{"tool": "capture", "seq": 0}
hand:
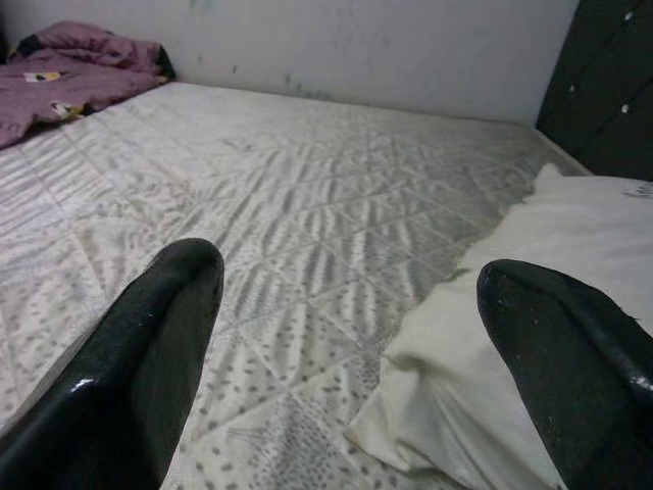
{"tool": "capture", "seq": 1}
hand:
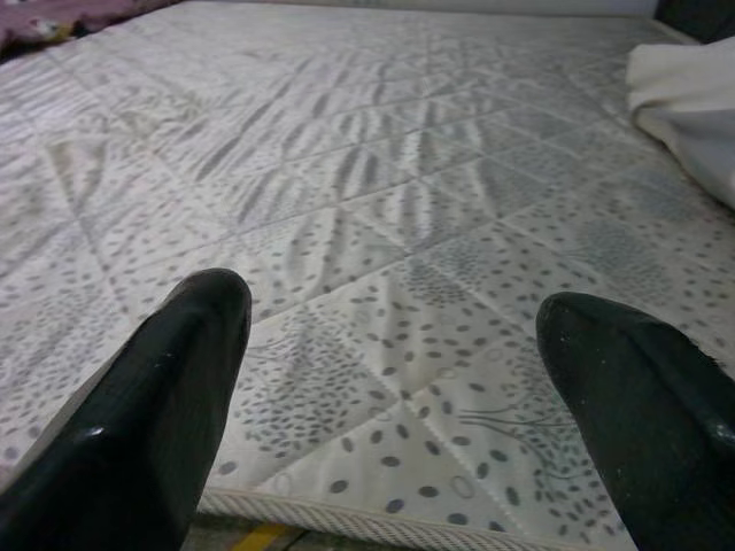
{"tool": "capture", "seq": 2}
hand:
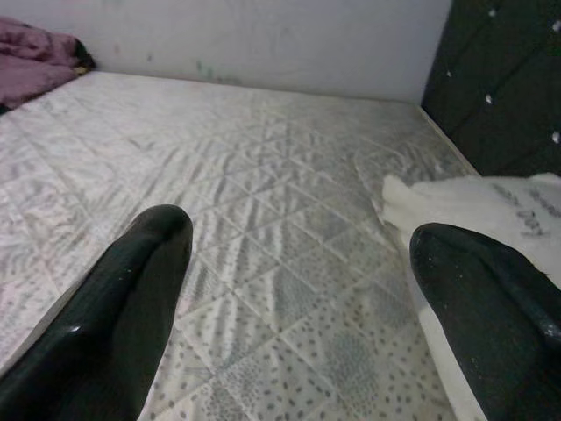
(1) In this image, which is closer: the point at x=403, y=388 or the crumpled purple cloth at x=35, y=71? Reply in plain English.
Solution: That's the point at x=403, y=388.
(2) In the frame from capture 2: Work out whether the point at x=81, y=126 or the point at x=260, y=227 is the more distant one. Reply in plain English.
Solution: The point at x=81, y=126, it's more distant.
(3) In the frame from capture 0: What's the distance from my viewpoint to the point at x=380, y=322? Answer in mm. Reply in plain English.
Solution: 493 mm, roughly.
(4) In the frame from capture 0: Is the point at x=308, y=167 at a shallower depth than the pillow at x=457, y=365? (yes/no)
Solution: No.
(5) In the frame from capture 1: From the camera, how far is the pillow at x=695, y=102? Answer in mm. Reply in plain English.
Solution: That's 464 mm.
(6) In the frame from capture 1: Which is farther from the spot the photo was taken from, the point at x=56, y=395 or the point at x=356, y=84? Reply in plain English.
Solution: The point at x=356, y=84 is deeper.
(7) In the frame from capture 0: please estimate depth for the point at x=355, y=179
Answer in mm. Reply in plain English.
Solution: I'd say 851 mm.
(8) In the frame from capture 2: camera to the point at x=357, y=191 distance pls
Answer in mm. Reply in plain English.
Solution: I'd estimate 800 mm.
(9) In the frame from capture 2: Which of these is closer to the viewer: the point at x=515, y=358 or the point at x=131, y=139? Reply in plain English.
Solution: The point at x=515, y=358, it seems.
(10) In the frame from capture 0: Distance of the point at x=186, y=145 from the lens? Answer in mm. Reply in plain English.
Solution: Around 916 mm.
